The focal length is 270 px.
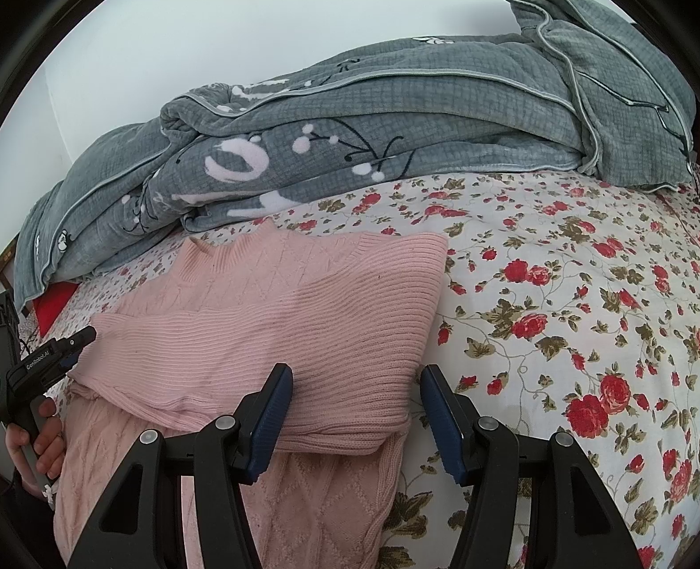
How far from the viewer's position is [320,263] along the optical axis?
218mm

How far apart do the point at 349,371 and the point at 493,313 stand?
8.7 centimetres

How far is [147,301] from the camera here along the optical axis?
26.2cm

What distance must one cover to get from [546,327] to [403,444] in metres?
0.096

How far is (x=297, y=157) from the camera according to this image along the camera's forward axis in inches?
11.94

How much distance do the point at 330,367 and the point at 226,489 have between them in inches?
3.22

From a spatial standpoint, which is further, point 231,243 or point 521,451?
point 231,243

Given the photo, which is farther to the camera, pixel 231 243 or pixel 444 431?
pixel 231 243

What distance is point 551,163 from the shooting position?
251 mm

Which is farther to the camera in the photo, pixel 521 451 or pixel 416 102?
pixel 416 102

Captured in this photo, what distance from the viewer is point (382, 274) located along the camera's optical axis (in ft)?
0.524

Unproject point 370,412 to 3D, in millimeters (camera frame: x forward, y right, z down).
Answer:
(102, 8, 52)

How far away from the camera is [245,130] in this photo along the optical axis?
0.311 m

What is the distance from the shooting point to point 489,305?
144 millimetres

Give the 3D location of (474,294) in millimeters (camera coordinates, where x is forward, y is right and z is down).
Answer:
(154, 76, 5)

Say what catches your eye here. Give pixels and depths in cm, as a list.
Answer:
- pink sweater (272, 318): 16.8 cm
- floral bedsheet (573, 309): 11.9 cm
- grey blanket (374, 131): 27.7 cm

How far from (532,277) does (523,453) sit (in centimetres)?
12.3

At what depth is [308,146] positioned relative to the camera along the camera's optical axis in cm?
29.5
